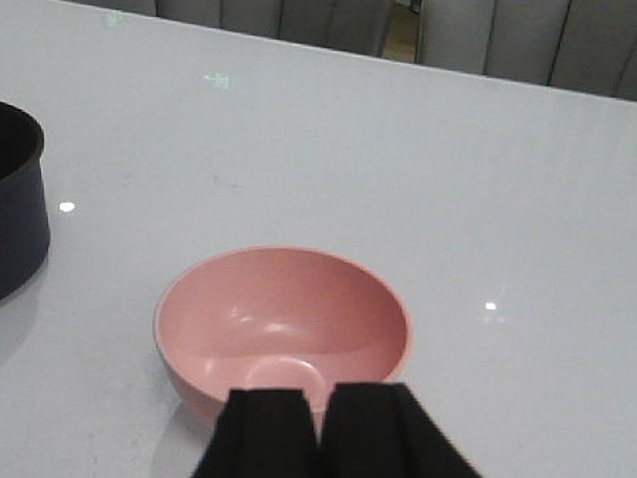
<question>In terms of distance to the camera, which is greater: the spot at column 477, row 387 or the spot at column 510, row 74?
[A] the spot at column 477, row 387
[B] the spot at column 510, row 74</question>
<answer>B</answer>
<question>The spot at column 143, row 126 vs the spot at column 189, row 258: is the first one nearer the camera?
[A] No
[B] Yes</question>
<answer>A</answer>
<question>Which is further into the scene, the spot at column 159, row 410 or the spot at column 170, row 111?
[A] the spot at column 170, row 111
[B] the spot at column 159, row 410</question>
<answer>A</answer>
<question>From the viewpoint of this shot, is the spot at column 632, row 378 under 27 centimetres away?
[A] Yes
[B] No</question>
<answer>B</answer>
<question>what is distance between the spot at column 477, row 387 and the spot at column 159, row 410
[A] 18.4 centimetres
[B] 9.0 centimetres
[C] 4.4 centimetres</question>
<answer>A</answer>
